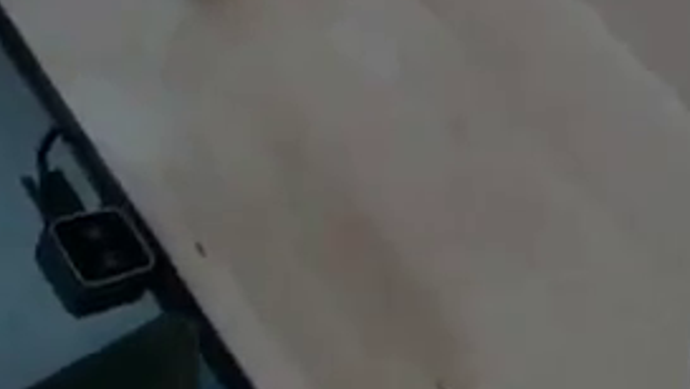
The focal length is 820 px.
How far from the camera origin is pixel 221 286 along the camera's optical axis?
415 millimetres

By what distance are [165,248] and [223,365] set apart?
0.069 metres

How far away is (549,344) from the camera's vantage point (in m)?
0.302

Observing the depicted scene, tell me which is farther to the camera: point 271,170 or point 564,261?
point 271,170

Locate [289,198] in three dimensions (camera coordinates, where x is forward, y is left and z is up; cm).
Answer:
(37.6, 2.5, -0.2)

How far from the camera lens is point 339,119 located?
351mm

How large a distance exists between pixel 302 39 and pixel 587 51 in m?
0.130

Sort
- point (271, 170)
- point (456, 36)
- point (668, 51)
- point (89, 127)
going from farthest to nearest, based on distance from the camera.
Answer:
point (89, 127) > point (271, 170) > point (456, 36) > point (668, 51)

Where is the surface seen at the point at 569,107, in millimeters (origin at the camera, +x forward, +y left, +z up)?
(284, -79, 30)

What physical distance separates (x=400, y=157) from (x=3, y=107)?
30.5 centimetres

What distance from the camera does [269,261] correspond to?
390 millimetres

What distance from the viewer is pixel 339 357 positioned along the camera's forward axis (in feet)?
1.214

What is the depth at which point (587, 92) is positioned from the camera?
279 mm

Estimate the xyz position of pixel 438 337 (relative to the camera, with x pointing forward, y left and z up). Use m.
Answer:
(0.334, -0.038, -0.059)

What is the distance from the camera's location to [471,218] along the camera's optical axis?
1.037 ft

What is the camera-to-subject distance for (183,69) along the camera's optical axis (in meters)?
0.409

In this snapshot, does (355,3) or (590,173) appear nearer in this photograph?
(590,173)

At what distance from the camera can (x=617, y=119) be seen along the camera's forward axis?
0.900ft

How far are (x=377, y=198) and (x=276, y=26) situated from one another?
0.298ft

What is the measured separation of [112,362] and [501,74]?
0.237 m

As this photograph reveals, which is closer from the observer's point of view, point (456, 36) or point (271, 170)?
point (456, 36)

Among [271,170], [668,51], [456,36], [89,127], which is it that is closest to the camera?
[668,51]

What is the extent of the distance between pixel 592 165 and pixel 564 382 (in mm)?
82
